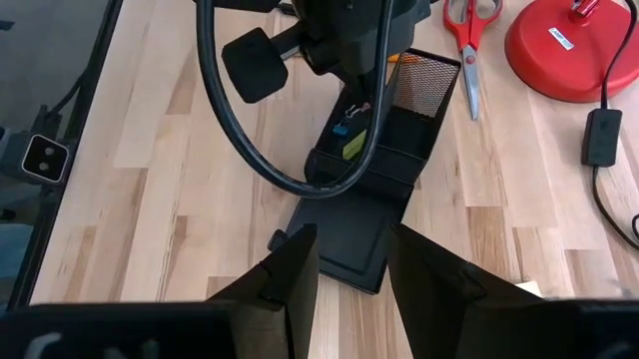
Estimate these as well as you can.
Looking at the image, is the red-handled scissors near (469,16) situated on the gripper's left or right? Right
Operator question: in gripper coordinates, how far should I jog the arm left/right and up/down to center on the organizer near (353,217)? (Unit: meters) 0.018 meters to the right, 0.100 meters down
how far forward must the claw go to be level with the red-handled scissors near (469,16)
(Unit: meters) Roughly 0.364 meters
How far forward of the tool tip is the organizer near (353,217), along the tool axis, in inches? Roughly 8.2 inches
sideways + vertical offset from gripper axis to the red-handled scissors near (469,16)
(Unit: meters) 0.173 meters to the right, 0.108 meters up
